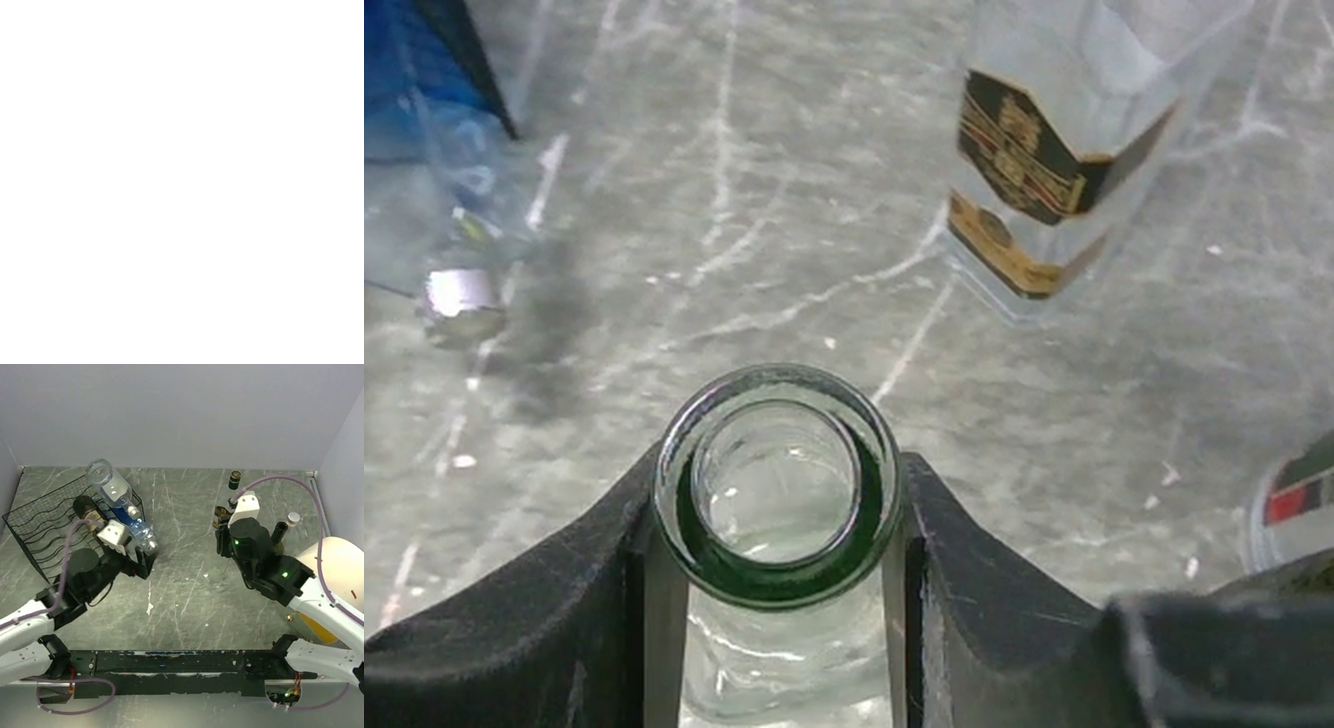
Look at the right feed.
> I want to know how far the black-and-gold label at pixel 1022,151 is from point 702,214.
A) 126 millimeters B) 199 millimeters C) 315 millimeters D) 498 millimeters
B
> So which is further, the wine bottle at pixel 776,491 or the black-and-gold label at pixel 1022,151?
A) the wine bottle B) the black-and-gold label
B
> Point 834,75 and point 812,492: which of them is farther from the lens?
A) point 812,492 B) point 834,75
B
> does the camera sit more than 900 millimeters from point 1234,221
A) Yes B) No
B
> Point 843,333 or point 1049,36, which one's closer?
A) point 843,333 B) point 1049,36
B
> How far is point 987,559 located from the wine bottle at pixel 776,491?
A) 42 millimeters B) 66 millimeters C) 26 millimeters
A
